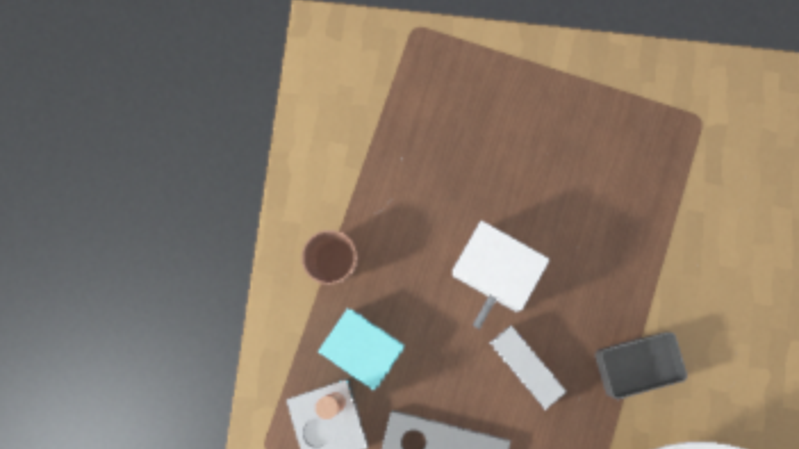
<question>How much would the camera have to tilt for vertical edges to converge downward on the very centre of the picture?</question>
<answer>about 9 degrees</answer>
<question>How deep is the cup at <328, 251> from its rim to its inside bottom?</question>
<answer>about 43 mm</answer>
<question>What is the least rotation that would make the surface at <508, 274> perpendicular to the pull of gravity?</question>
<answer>about 0 degrees</answer>
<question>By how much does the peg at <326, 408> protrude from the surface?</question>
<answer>about 55 mm</answer>
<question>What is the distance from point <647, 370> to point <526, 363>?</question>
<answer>about 127 mm</answer>
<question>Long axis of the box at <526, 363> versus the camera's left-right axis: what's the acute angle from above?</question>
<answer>about 51 degrees</answer>
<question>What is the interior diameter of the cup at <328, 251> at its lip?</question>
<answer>about 49 mm</answer>
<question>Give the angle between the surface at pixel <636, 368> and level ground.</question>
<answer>about 0 degrees</answer>
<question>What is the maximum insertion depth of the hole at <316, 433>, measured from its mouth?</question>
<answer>about 9 mm</answer>
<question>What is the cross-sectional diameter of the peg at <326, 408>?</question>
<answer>about 21 mm</answer>
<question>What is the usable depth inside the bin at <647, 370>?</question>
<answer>about 31 mm</answer>
